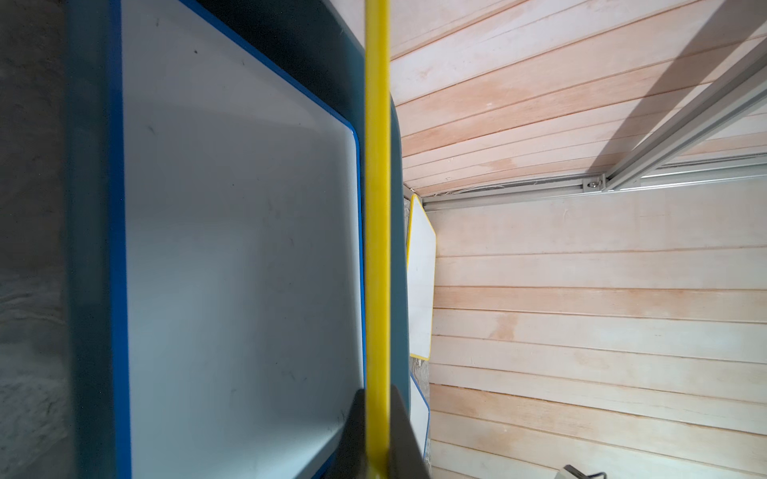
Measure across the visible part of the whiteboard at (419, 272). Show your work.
True span ≈ 29.5 cm
Edge pixels: (415, 356), (423, 209)
Apparent span = √((423 − 415)² + (356 − 209)²) = 147 px
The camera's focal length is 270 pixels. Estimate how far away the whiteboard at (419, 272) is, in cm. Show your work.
Distance = focal length × true span ÷ apparent span = 270 × 29.5 ÷ 147 = 54.2 cm
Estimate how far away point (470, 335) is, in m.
0.677
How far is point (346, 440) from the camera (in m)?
0.070
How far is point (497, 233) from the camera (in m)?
0.653
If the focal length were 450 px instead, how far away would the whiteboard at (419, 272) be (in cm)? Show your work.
Distance = focal length × true span ÷ apparent span = 450 × 29.5 ÷ 147 = 90.3 cm
